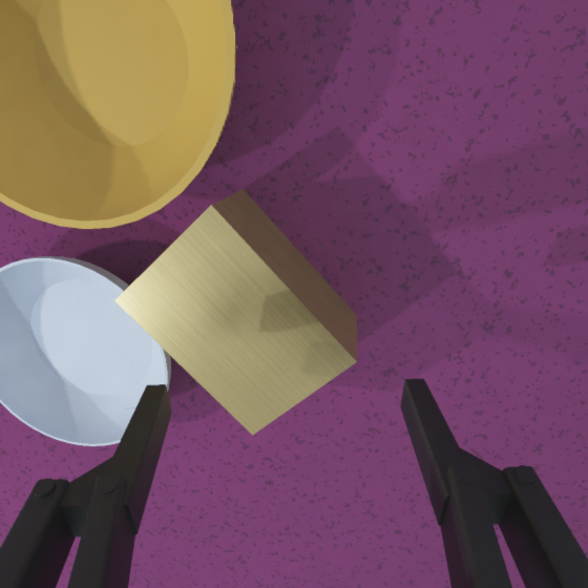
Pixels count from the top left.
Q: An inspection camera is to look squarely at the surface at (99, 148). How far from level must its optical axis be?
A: around 57 deg
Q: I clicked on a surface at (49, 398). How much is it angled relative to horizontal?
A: around 43 deg
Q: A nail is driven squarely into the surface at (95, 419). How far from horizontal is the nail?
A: around 43 deg
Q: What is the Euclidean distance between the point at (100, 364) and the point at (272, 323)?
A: around 4.5 inches
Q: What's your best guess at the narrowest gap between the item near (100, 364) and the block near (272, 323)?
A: around 0.2 inches
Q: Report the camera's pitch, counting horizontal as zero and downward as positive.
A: around 68 deg
